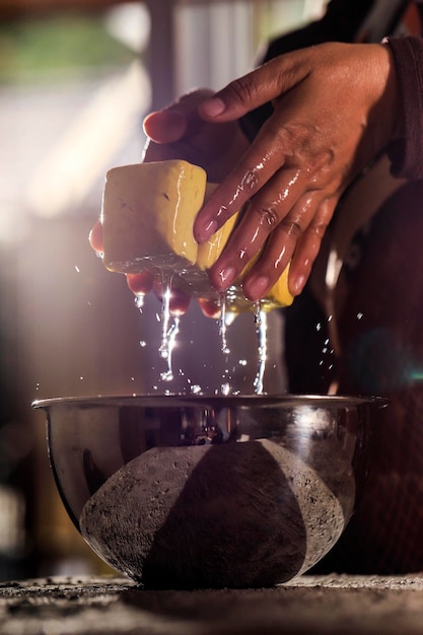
(1) The stainless steel bowl at pixel (210, 481) — depth? I need it in cm.
Solution: 68.9
